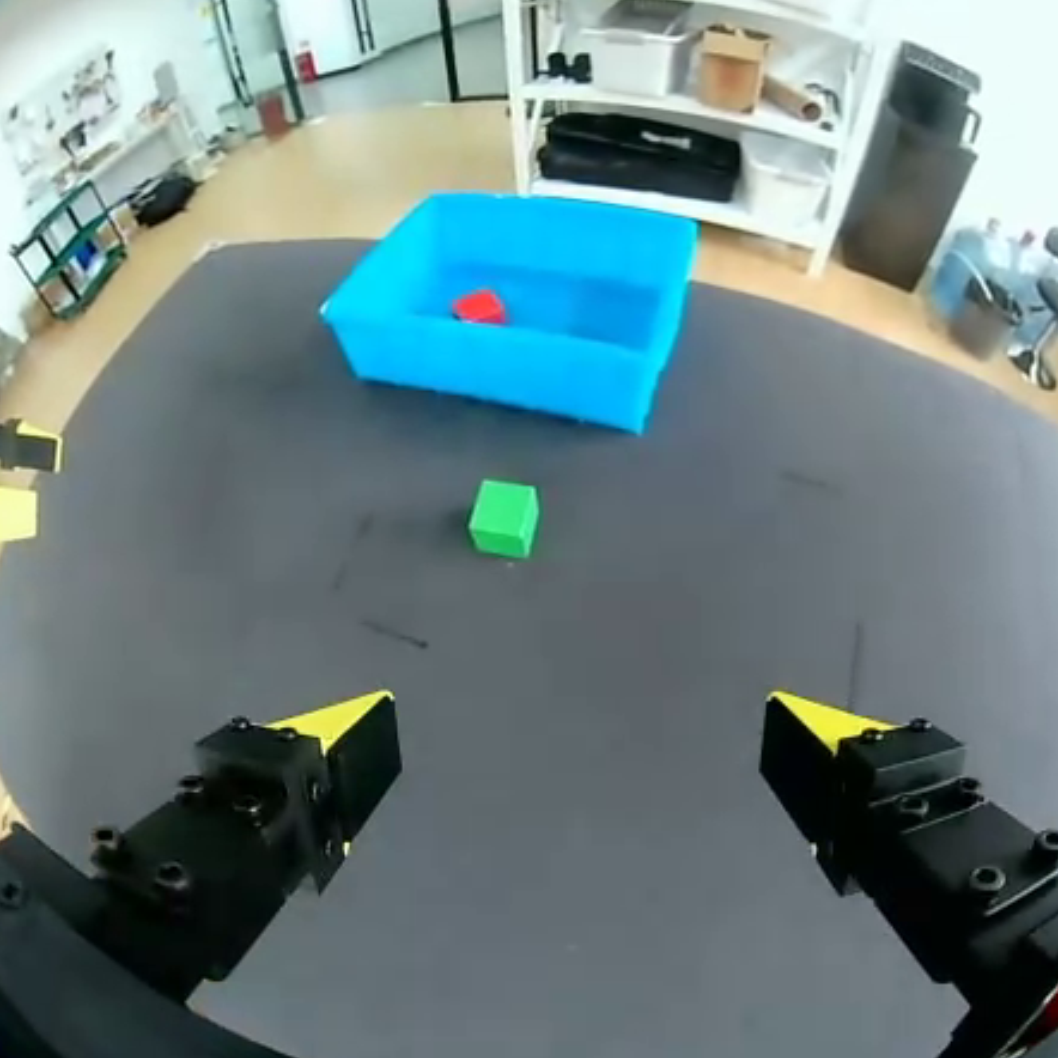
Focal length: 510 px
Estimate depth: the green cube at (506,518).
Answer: About 26.4 cm
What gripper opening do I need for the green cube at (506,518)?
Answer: About 3.5 cm
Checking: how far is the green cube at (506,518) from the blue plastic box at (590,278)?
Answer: About 24.2 cm
